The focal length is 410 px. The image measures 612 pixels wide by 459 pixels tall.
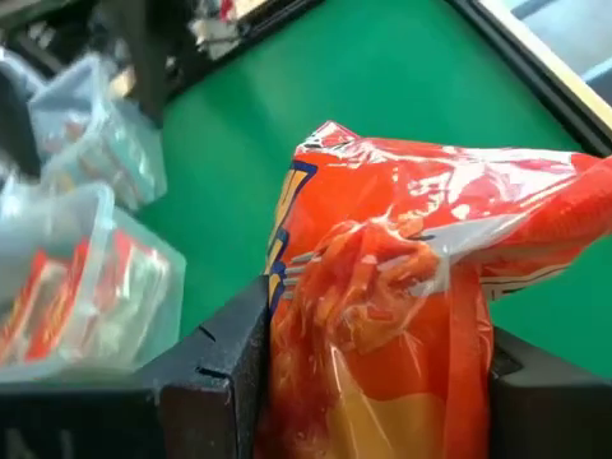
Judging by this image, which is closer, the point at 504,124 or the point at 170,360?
the point at 170,360

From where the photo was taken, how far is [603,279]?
32.0cm

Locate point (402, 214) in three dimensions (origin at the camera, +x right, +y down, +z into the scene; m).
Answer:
(0.018, -0.003, 0.075)

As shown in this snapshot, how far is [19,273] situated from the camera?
1.743ft

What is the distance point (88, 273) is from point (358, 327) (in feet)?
1.18

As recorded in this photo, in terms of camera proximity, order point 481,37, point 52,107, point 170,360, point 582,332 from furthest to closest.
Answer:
point 52,107
point 481,37
point 582,332
point 170,360

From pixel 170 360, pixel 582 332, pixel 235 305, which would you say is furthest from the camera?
pixel 582 332

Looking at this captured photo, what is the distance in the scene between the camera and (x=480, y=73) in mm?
466

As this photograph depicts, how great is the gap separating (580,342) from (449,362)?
1.025 feet

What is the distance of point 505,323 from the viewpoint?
0.34 meters

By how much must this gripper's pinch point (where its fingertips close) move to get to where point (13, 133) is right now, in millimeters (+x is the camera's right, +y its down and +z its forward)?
(-138, -61, 69)

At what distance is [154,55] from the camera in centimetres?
18.7

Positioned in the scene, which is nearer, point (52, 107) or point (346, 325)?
point (346, 325)

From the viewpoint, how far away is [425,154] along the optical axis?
0.09m

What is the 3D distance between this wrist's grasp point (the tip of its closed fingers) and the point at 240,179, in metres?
0.47

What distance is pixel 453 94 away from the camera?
1.538 feet

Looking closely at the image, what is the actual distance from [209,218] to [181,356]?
499 millimetres

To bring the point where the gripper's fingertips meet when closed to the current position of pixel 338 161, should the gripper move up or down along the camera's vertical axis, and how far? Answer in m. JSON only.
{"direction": "up", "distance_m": 0.035}

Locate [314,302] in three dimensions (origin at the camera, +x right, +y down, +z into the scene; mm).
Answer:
(2, 14, 76)

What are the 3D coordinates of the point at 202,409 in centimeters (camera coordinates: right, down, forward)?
(-1.2, 2.2, 4.9)

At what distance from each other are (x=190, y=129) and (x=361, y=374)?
26.08 inches

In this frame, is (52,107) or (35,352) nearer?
(35,352)

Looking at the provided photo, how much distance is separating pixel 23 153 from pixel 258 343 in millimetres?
164

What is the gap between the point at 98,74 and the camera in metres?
0.54

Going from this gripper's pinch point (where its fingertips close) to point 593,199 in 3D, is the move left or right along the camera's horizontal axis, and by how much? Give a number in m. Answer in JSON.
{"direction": "right", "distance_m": 0.038}

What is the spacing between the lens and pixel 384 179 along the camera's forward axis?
0.281 feet

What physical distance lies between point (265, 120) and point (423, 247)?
1.827 ft
